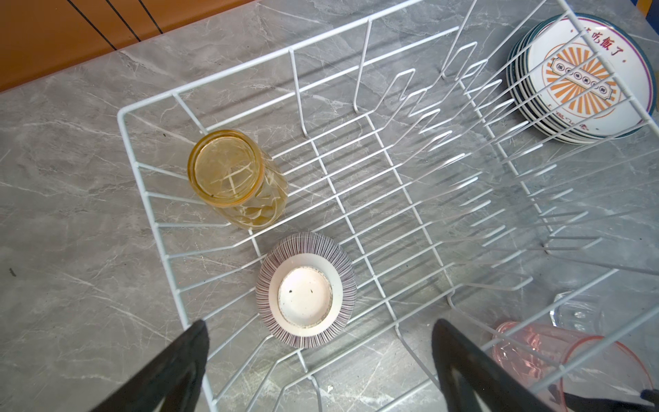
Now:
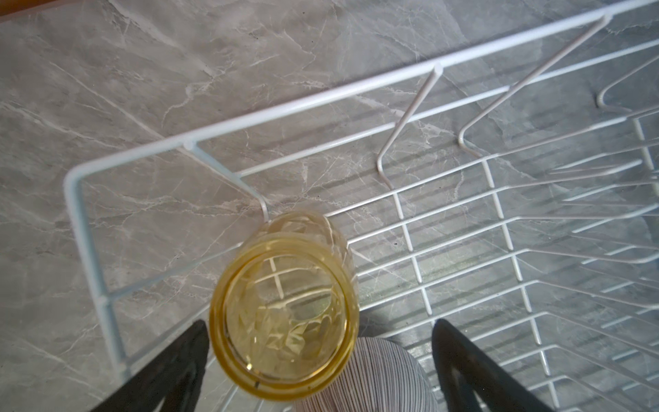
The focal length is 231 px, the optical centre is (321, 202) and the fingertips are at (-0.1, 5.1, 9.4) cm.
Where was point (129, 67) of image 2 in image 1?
[139, 90]
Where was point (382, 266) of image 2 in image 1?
[307, 186]
